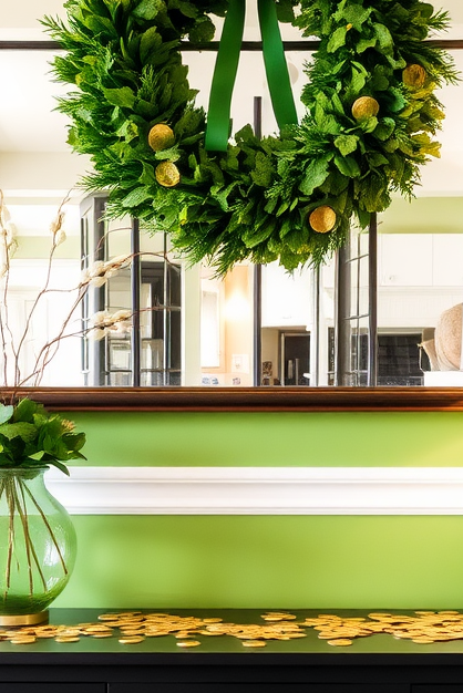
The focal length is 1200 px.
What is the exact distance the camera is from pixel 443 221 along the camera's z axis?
2.00m

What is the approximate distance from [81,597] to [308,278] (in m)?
0.66

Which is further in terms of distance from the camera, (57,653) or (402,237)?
(402,237)

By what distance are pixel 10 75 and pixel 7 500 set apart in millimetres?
712

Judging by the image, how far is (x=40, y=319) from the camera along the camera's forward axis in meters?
2.01

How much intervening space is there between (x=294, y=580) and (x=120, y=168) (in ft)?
2.39

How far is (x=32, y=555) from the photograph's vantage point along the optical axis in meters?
1.77

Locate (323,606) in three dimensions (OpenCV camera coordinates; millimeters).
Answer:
(156, 438, 1982)

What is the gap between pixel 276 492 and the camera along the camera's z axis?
6.52 feet

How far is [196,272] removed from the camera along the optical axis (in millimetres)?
2009

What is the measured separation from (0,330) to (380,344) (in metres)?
0.63

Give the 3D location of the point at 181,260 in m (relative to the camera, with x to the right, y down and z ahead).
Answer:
(-0.08, -0.14, 2.01)

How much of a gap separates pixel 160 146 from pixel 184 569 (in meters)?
0.69

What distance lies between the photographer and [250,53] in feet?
6.55

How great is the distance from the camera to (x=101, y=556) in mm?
1993

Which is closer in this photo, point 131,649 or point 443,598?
point 131,649

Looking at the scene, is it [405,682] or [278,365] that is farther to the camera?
[278,365]

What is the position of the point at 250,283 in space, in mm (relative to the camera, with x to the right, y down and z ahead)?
(32, -102, 2005)

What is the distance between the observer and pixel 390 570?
198 centimetres

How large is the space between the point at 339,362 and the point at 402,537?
31 centimetres

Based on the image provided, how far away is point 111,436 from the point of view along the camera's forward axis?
2.00 meters
